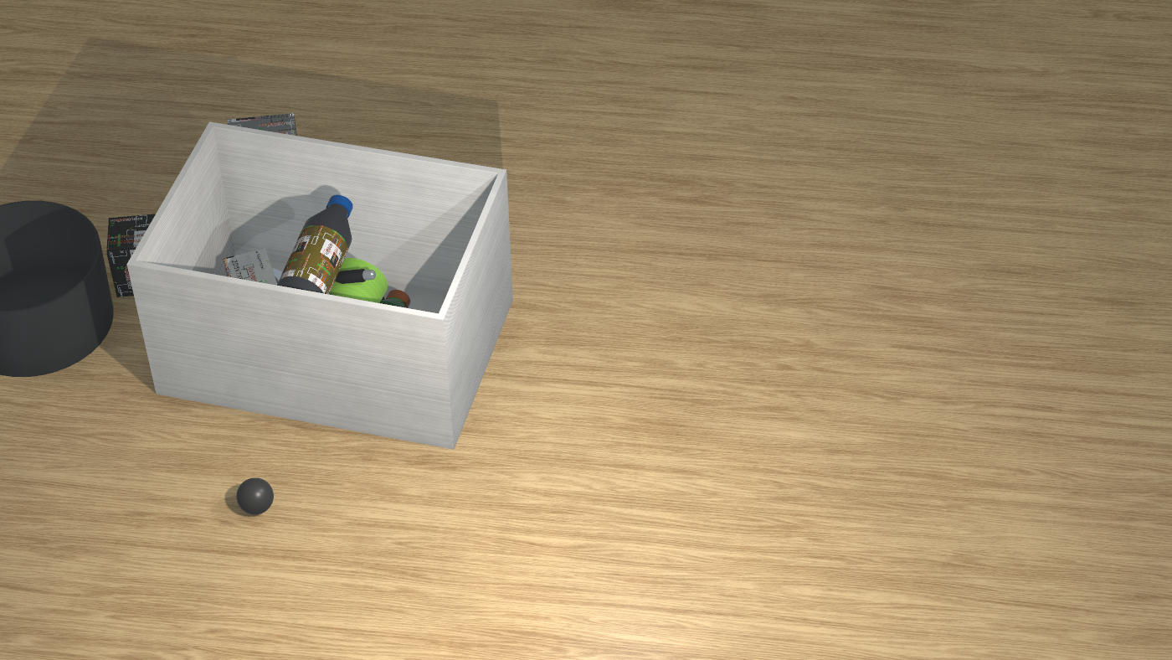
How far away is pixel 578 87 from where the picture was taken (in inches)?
119.77

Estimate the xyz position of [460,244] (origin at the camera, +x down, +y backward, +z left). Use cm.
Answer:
(-10.6, -268.8, 15.6)

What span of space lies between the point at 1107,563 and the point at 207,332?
1.07 m

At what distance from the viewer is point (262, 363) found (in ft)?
8.35

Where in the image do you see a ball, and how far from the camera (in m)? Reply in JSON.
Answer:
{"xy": [254, 496], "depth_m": 2.474}

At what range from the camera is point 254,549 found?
2.47 meters

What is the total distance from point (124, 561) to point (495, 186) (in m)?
0.61

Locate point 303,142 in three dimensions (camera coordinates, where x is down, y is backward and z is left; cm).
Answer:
(-22.8, -263.2, 34.4)

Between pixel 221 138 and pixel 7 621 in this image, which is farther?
pixel 221 138

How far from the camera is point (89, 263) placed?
275.5 cm

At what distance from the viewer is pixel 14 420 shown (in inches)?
102.79

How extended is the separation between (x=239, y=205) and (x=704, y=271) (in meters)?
0.60

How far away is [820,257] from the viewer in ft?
9.17

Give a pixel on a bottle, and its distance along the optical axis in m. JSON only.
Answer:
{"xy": [320, 249], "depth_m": 2.531}

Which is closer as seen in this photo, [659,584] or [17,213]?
[659,584]

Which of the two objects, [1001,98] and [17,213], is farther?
[1001,98]

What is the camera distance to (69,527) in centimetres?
249.4

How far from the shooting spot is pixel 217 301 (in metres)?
2.49

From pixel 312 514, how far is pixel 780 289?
0.67 m
